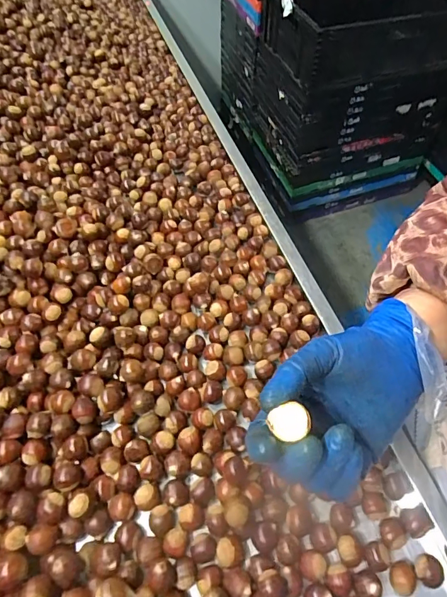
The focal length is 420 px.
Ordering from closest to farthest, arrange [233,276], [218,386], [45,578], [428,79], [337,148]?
[45,578] < [218,386] < [233,276] < [428,79] < [337,148]

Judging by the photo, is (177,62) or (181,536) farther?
(177,62)

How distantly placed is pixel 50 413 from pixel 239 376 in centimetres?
18.2

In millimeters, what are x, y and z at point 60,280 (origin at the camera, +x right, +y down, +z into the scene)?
(-189, -24, 504)

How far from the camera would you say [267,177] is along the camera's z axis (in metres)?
1.713

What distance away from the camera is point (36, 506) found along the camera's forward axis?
388mm

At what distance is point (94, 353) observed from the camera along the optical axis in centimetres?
45.9

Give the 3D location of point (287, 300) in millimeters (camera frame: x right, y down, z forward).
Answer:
(76, -1, 498)

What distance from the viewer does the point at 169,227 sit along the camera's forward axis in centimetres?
55.8

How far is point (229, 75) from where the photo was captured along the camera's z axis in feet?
5.490

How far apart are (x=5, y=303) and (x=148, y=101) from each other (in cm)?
40.3

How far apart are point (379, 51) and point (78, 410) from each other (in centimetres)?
117.1

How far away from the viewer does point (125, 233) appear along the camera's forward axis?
53.5 cm

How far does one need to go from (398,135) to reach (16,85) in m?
1.206

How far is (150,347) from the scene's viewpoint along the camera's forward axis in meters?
0.464

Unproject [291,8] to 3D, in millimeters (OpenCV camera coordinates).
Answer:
(194, -825, 1089)

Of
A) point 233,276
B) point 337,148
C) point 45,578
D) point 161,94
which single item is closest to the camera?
point 45,578

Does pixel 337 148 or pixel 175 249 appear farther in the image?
pixel 337 148

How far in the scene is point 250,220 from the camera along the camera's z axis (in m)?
0.558

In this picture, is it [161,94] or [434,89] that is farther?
[434,89]

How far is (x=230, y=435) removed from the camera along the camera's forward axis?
42.4 centimetres

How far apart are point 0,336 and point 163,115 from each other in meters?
0.425

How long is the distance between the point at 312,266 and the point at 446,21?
854mm
